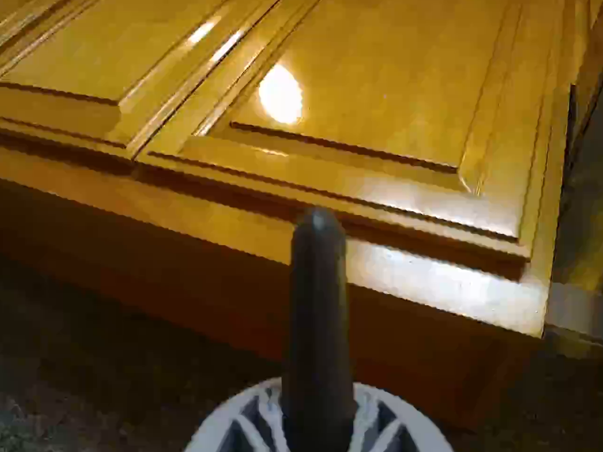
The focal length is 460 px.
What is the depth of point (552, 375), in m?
0.604
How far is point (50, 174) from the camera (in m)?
0.519
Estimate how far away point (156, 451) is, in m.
0.599
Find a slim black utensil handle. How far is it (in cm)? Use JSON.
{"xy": [316, 388], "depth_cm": 10.2}
